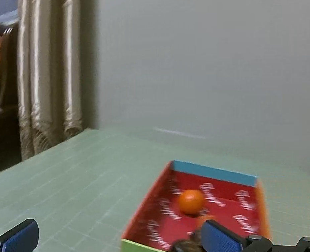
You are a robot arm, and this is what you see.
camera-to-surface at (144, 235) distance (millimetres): 324
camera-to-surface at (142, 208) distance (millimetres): 305
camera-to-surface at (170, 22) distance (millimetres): 693
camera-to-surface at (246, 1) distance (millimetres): 603
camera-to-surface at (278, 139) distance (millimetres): 647
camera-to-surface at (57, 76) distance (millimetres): 763
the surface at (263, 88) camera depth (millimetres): 640
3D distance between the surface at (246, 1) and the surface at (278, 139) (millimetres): 393
